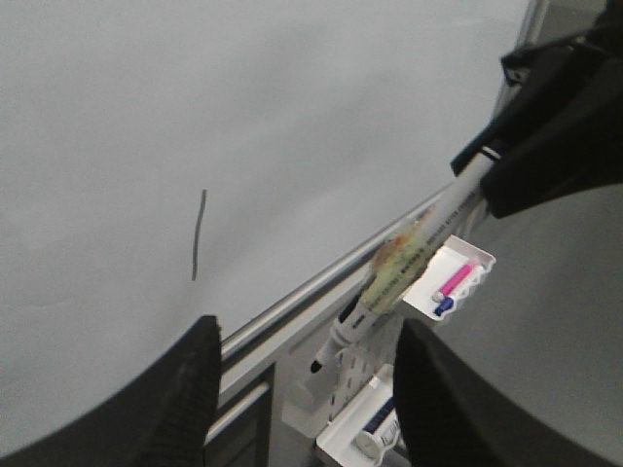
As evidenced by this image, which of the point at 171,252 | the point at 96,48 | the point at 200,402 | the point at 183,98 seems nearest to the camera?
the point at 200,402

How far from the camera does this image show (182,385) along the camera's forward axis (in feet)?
0.265

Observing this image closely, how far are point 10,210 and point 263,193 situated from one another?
162mm

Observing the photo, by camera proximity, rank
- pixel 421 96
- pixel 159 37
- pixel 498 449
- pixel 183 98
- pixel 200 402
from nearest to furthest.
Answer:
pixel 498 449, pixel 200 402, pixel 159 37, pixel 183 98, pixel 421 96

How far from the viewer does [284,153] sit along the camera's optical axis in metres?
0.338

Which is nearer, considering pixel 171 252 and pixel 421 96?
pixel 171 252

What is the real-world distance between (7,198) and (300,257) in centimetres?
24.8

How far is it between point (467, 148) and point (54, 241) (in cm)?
19.4

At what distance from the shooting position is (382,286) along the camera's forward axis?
0.216m

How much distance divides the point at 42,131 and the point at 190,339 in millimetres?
148

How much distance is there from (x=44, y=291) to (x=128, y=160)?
7.4cm

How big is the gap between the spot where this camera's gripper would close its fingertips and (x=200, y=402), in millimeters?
33

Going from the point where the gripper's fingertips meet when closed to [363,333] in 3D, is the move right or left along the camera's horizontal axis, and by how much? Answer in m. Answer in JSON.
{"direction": "right", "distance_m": 0.024}

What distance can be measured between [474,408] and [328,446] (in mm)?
680

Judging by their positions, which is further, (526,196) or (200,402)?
(526,196)

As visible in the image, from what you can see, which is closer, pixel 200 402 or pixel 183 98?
pixel 200 402

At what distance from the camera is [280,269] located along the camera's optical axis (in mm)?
398

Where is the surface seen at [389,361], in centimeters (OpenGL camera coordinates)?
(13.4, -25.4, -83.0)

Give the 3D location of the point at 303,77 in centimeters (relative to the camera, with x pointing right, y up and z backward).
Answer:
(-0.6, 9.1, -32.0)

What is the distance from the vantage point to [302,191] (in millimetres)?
375

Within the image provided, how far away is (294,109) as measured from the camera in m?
0.327

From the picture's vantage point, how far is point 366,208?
479 mm

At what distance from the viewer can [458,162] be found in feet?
0.716

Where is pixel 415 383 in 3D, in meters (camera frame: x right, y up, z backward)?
(0.021, -0.034, -0.098)

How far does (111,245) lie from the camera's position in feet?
0.825

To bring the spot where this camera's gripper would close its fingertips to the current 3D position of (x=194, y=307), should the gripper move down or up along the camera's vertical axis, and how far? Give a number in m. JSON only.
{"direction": "down", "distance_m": 0.031}

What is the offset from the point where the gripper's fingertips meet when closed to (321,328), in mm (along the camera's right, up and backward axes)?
(11, -92, -409)
